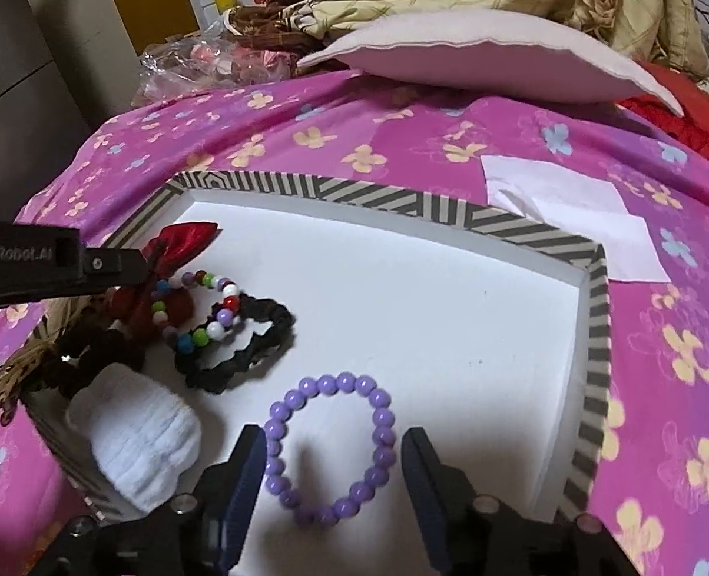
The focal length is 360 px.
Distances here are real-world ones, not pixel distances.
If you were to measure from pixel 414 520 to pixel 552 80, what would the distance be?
427 mm

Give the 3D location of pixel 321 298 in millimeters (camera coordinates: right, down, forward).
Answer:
(-19, 6, 206)

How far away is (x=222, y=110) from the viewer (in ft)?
1.618

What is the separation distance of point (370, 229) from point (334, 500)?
6.58 inches

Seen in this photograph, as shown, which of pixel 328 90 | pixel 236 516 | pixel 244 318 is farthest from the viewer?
pixel 328 90

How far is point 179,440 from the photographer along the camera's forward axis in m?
0.125

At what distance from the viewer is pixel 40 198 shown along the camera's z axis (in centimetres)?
48.5

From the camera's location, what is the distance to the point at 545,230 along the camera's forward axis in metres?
0.177

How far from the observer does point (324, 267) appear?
0.730 ft

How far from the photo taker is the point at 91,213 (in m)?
0.320

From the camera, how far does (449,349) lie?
0.174 m

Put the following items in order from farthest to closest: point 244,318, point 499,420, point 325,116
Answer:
point 325,116, point 244,318, point 499,420

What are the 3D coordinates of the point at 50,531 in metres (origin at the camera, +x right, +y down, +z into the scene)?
(-0.187, 0.142, 0.122)

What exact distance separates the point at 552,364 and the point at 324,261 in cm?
14.6

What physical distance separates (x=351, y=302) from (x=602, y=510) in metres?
0.170

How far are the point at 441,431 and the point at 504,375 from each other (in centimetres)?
4.3

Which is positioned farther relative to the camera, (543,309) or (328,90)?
(328,90)

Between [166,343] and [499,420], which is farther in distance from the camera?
[166,343]

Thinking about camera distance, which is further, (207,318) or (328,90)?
(328,90)

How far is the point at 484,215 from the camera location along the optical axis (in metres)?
0.193

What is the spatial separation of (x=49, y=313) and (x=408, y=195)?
25.8 cm

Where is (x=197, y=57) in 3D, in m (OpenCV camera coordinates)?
(-0.376, -0.608, 0.720)

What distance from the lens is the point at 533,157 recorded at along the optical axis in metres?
0.290
